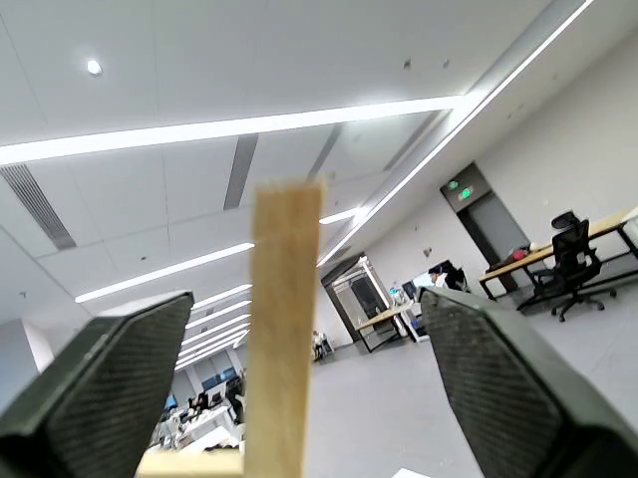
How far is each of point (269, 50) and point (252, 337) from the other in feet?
6.767

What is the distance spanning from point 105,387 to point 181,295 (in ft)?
0.118

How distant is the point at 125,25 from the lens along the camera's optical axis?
4.381ft

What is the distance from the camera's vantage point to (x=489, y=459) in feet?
0.218

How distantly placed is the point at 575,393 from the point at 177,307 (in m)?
0.093

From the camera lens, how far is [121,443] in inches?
2.52

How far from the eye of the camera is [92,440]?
57mm

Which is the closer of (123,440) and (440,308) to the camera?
(123,440)

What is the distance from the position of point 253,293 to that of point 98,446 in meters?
0.050

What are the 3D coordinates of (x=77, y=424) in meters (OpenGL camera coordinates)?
(-0.042, -0.029, -0.053)

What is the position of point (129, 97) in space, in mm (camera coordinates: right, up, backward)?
(-993, 894, -1617)

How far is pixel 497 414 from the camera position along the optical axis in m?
0.064

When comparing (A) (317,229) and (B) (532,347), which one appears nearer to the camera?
(B) (532,347)

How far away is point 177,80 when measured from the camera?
5.418 feet

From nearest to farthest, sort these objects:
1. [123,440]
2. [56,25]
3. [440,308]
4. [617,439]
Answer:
[617,439] < [123,440] < [440,308] < [56,25]

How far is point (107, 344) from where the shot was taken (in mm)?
62

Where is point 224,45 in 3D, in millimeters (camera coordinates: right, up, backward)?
(-474, 1155, -1596)

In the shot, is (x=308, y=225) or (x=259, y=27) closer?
(x=308, y=225)

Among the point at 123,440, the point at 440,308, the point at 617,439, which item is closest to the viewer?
the point at 617,439

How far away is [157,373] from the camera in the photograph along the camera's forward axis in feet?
0.253

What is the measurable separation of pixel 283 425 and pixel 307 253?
0.050m

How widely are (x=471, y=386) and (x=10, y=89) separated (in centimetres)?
206.8

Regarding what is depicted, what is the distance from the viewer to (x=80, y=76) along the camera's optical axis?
142.8 centimetres
